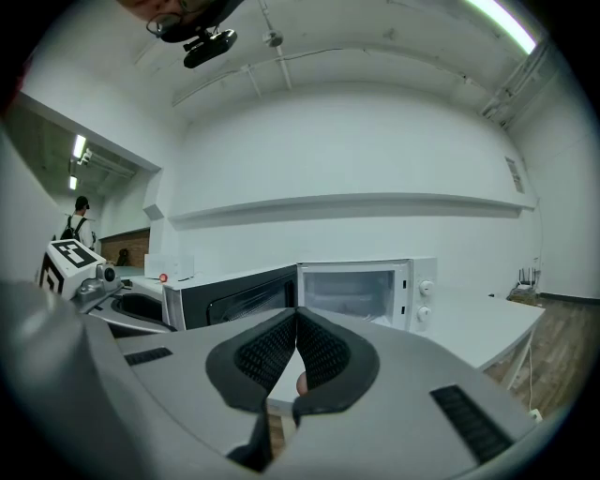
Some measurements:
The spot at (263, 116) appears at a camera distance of 124 cm.
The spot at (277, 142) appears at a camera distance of 115 cm.
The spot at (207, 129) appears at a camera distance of 139 cm.
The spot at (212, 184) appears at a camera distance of 123 cm.
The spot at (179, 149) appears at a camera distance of 142 cm.
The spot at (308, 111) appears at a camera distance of 115 cm.
